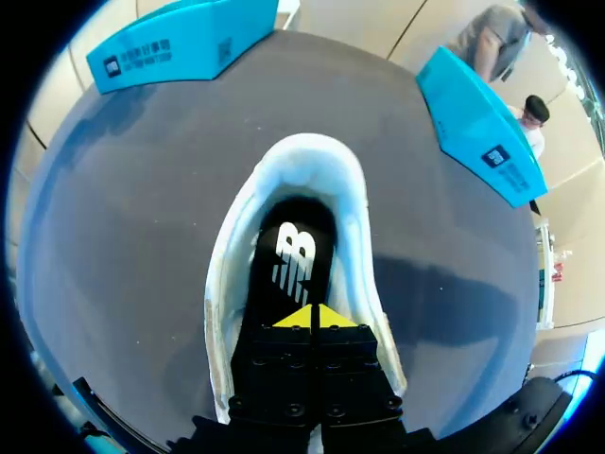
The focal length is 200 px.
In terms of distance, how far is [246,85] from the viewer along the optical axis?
0.222 meters

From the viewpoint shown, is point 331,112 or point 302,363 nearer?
point 302,363

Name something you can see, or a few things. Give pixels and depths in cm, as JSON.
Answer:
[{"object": "shoe", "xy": [354, 248], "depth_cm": 10.3}]

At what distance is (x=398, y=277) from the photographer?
20.1cm

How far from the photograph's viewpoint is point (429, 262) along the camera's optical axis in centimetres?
21.7

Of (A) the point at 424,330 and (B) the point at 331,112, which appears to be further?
(B) the point at 331,112

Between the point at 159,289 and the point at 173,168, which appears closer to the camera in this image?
the point at 159,289

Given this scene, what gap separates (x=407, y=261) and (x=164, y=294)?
0.839 feet

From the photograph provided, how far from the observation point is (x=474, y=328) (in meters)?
0.215

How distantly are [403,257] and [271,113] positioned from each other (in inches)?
9.30

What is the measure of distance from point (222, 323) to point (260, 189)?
0.235 ft

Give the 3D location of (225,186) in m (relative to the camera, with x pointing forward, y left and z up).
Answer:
(0.179, 0.090, 0.045)

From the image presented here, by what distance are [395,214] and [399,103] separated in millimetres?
247

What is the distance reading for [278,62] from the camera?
25.5 cm

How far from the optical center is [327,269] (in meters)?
0.130

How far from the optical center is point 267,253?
12.4 centimetres

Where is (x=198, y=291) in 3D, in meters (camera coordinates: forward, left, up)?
(0.149, 0.104, -0.052)

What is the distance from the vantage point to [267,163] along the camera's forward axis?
0.081 metres
